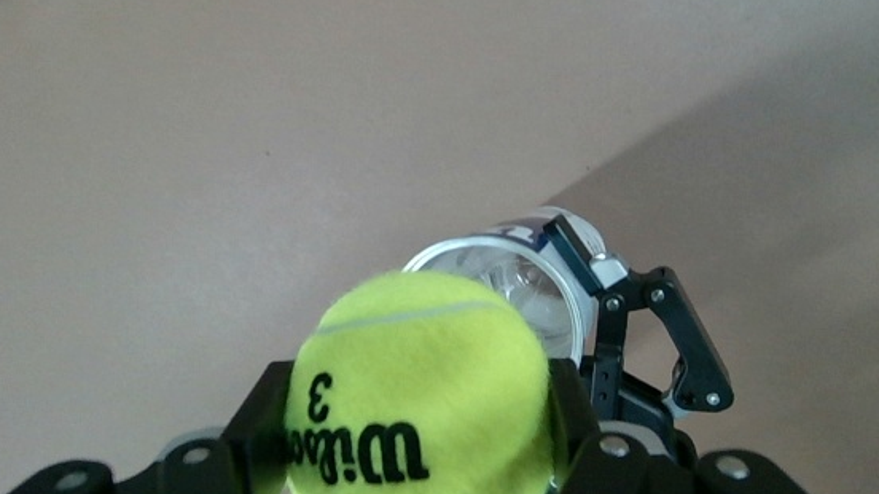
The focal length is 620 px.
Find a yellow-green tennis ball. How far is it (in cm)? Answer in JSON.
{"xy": [419, 405], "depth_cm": 11.9}
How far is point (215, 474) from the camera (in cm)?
10.5
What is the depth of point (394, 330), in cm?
12.9
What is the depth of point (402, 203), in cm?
45.6
